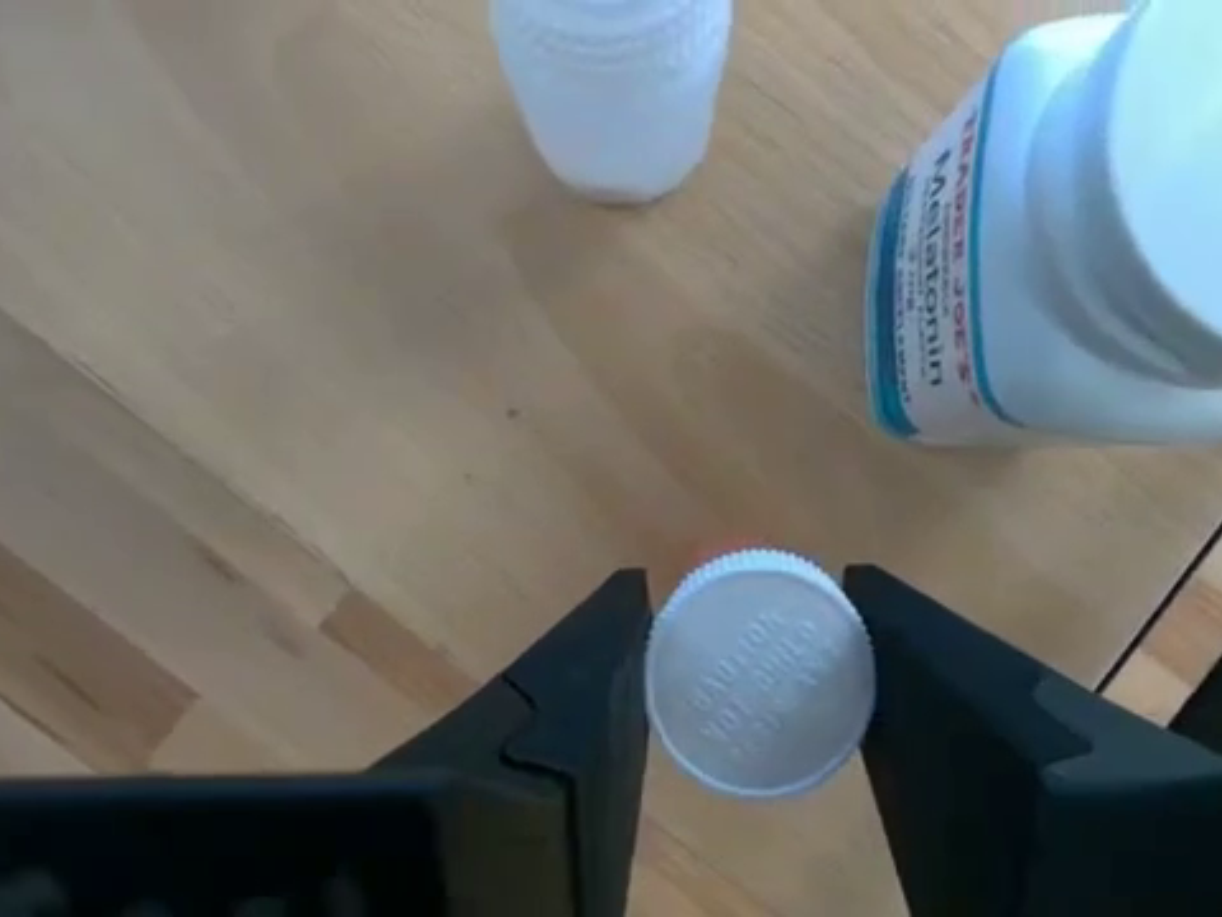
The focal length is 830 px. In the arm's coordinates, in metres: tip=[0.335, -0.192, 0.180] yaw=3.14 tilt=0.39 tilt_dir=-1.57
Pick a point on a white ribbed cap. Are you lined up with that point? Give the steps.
White ribbed cap: pixel (757, 676)
Going straight down, the gripper lands at: (760, 601)
Error right in the image ~ -0.002 m
Error up in the image ~ -0.006 m
Image right, in the arm's axes = (cos(yaw), sin(yaw)) = (cos(3.14), sin(3.14)) = (-1.000, 0.002)
Image up, in the arm's axes = (-sin(yaw), cos(yaw)) = (-0.002, -1.000)
Move = error right * image right + error up * image up = -0.002 * (-1.000, 0.002) + (-0.006) * (-0.002, -1.000) = (0.002, 0.006) m
New position = tip + move = (0.335, -0.192) + (0.002, 0.006) = (0.337, -0.186) m
Length of the move = sqrt(0.002**2 + 0.006**2) = 0.006 m
Lined up (within 0.02 m)? 0.006 < 0.02, so yes
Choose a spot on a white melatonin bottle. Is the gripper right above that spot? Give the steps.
White melatonin bottle: pixel (1134, 243)
Going straight down, the gripper lands at: (760, 601)
Error right in the image ~ 0.028 m
Error up in the image ~ 0.035 m
Image right, in the arm's axes = (cos(yaw), sin(yaw)) = (cos(3.14), sin(3.14)) = (-1.000, 0.002)
Image up, in the arm's axes = (-sin(yaw), cos(yaw)) = (-0.002, -1.000)
Move = error right * image right + error up * image up = 0.028 * (-1.000, 0.002) + 0.035 * (-0.002, -1.000) = (-0.028, -0.035) m
New position = tip + move = (0.335, -0.192) + (-0.028, -0.035) = (0.307, -0.227) m
Length of the move = sqrt((-0.028)**2 + (-0.035)**2) = 0.045 m
Lined up (within 0.02 m)? 0.045 >= 0.02, so no
